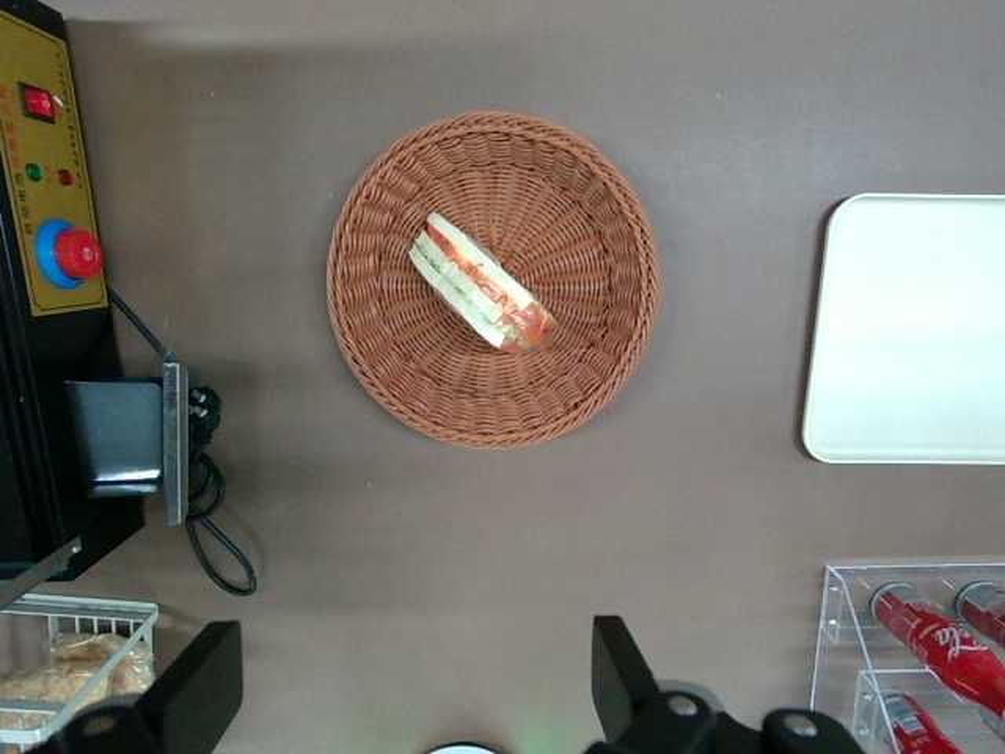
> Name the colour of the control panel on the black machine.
Gold or yellow
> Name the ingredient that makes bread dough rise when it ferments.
Yeast
> I need the width of the basket located at x=589, y=371. [millimetres] Digits only.
290
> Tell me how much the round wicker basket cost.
Can't tell from the photo
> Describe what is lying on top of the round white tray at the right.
The white tray at the right is rectangular with rounded corners, not round, and nothing is visible on it.
> Longest visible extent of the sandwich located at x=484, y=283? [millimetres] Digits only.
145
> Does the sandwich located at x=484, y=283 measure wider than 80 millimetres across?
no
> How far off is the basket located at x=589, y=371 from whoever took this picture? [millimetres] Digits only.
576
